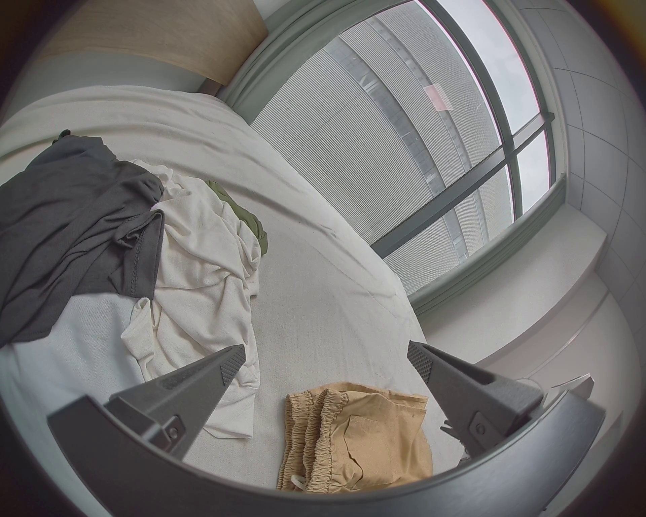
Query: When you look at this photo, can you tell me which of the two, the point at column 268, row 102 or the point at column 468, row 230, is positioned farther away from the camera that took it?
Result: The point at column 468, row 230.
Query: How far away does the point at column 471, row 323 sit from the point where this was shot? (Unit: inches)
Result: 56.3 inches.
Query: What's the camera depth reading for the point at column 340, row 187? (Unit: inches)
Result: 46.2 inches.
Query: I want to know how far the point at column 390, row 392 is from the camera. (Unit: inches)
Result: 13.1 inches.
